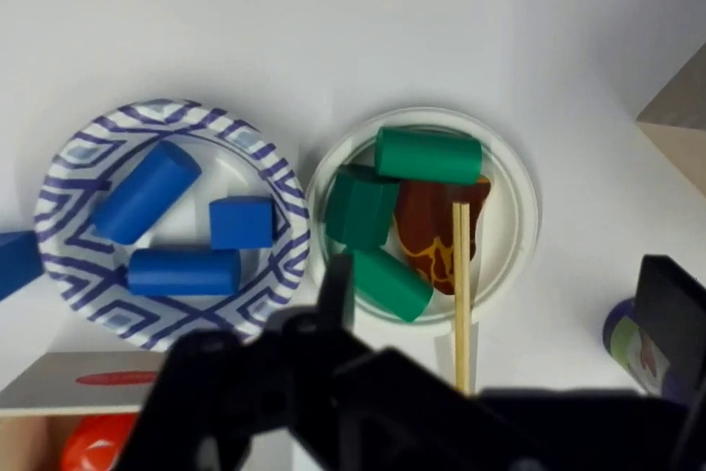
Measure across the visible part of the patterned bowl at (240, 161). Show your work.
True span ≈ 14.4 cm
Opposite edges: (38, 243), (305, 203)
Apparent span = √((305 - 38)² + (243 - 203)²) = 270 px
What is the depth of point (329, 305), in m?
0.126
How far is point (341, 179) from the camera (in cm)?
30.7
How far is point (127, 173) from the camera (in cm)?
31.6
